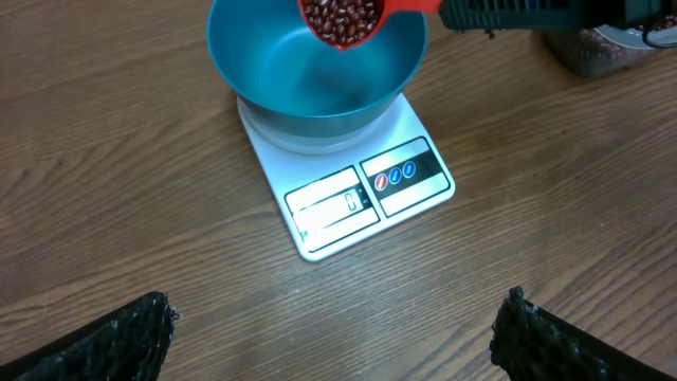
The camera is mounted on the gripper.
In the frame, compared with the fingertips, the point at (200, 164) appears higher.
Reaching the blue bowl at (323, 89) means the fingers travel 0.6 in to the left, 0.7 in up and 9.8 in forward.
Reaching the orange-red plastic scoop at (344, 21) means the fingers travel 0.1 in to the right, 2.9 in up and 7.2 in forward.
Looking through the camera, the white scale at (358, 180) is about 11.9 in away.
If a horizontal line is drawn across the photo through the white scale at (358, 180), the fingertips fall below it.
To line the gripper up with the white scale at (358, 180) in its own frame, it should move 0.6 in to the right and 2.1 in down.
